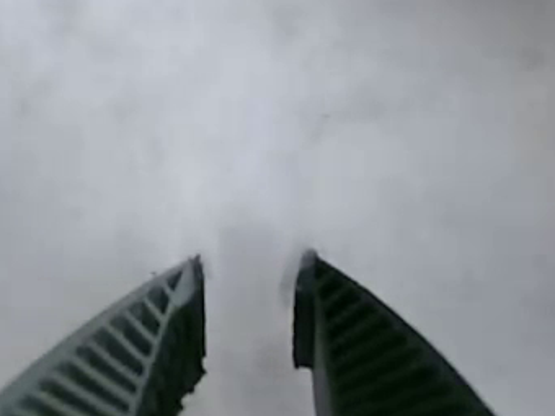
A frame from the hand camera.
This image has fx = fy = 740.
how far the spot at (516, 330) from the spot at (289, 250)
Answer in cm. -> Around 4.4 centimetres, point to point.
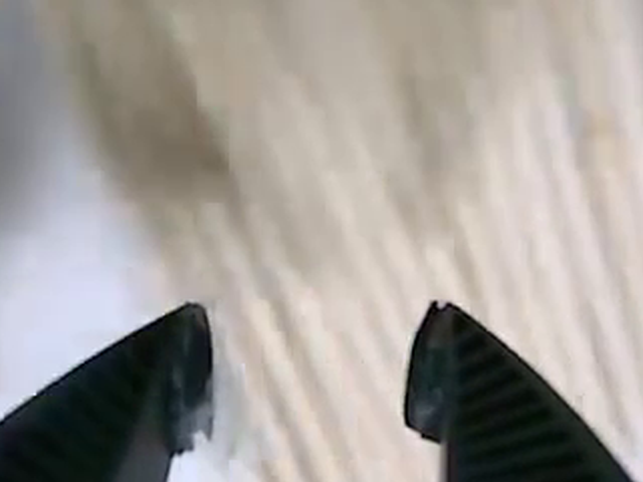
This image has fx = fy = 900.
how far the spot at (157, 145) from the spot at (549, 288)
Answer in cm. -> Around 6.9 centimetres, point to point.
